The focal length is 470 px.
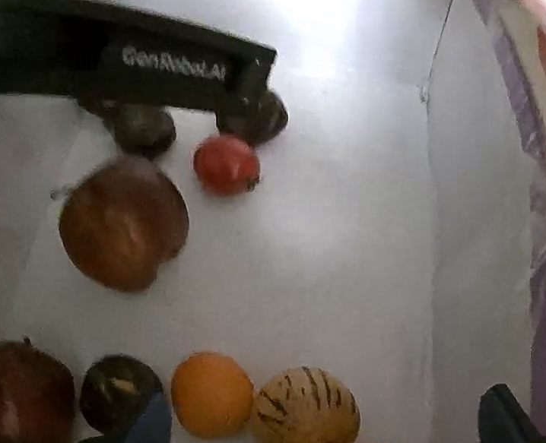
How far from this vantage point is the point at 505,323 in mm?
148

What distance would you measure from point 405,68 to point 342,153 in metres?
0.082

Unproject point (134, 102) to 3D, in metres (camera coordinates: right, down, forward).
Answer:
(-0.032, -0.028, 0.102)

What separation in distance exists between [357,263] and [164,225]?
106 mm

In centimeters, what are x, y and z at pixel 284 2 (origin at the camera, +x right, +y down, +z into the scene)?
(0.4, -14.4, 28.4)

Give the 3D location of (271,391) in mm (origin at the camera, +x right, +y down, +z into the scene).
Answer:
(-1, 72, 190)

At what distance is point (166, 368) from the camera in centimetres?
22.5

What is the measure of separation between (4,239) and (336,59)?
244 mm

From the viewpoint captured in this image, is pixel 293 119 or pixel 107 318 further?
pixel 293 119

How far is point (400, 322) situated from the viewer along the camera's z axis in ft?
0.770

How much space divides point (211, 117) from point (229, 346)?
15.5 cm

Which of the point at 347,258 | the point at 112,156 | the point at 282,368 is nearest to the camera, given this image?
the point at 282,368

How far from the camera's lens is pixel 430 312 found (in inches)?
9.32

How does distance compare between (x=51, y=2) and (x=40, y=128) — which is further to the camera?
(x=40, y=128)

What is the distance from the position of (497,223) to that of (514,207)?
16 millimetres

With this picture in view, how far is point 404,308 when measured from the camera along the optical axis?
0.783ft

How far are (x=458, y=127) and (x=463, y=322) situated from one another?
11.0cm

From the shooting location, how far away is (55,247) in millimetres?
263

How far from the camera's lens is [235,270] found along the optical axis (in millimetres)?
253

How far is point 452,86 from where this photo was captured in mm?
254

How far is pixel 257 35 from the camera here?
1.010 ft

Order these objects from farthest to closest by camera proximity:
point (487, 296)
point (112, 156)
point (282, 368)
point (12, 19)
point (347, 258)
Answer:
point (112, 156) > point (347, 258) > point (282, 368) > point (487, 296) > point (12, 19)

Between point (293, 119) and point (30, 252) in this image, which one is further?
point (293, 119)
